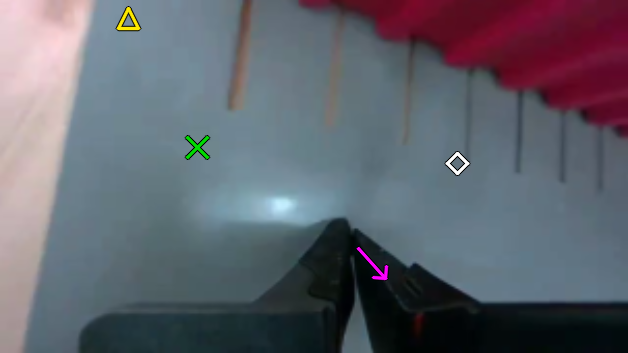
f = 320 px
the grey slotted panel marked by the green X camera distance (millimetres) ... 96
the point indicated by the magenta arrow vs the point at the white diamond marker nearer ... point indicated by the magenta arrow
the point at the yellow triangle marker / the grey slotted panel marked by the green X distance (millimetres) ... 42
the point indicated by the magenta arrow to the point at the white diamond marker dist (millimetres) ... 85
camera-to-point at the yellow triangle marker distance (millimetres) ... 91
